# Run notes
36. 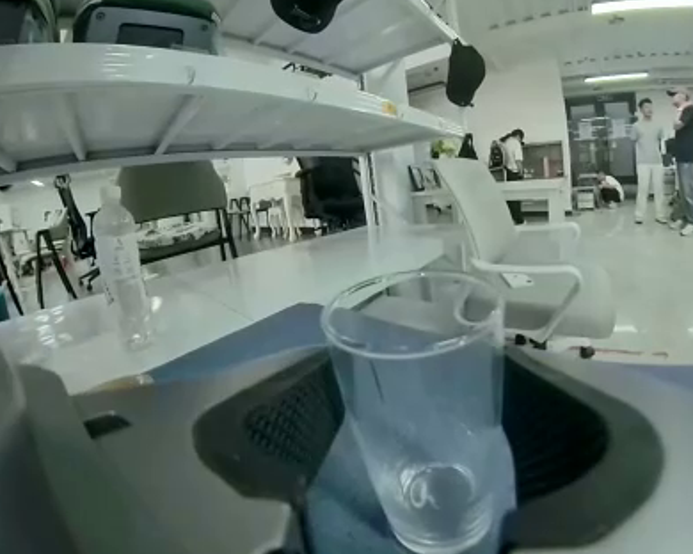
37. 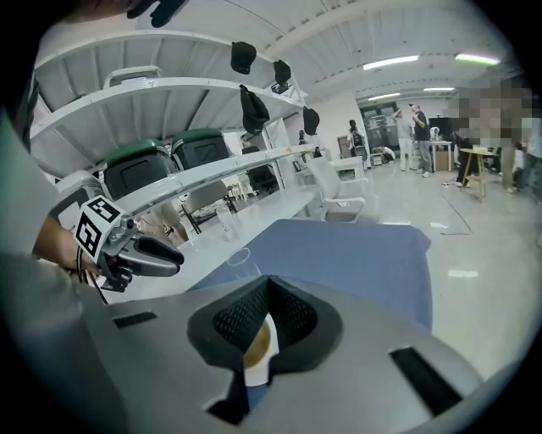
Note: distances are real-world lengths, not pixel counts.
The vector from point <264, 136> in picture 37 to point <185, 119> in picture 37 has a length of 110 centimetres.
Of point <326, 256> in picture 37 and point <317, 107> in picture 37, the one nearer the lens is point <326, 256> in picture 37.
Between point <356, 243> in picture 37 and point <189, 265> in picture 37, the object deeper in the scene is point <189, 265> in picture 37.
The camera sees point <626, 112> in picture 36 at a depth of 246 centimetres.
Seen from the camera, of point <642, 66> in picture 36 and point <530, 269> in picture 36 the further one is point <642, 66> in picture 36.
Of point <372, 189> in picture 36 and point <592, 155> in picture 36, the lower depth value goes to point <372, 189> in picture 36.
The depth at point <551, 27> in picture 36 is 184 centimetres.
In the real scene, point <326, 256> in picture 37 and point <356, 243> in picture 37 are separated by 11 centimetres, point to point.
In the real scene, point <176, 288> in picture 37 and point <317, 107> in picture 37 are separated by 558 centimetres, point to point.
